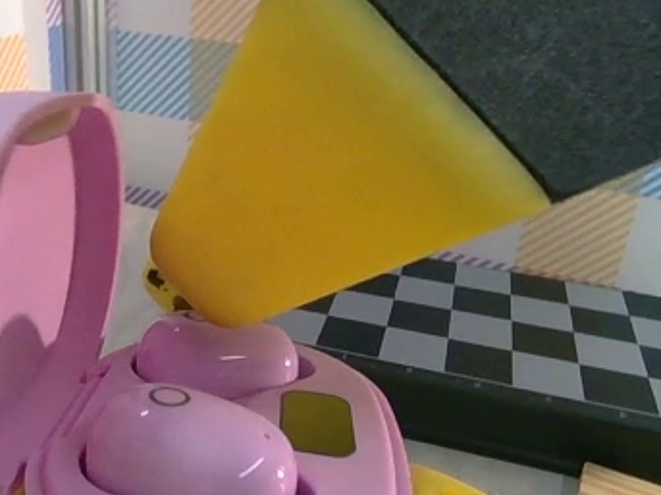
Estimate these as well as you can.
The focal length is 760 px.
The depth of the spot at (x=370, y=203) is 75 mm.
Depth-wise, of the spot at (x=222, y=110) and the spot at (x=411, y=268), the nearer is the spot at (x=222, y=110).
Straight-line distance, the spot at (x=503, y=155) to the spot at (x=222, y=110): 27 mm.
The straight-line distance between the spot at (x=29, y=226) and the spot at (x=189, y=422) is 33 mm.
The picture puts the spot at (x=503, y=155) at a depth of 71 mm.
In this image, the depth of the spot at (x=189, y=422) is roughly 70 mm.
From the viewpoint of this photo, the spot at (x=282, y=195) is 78 mm away.
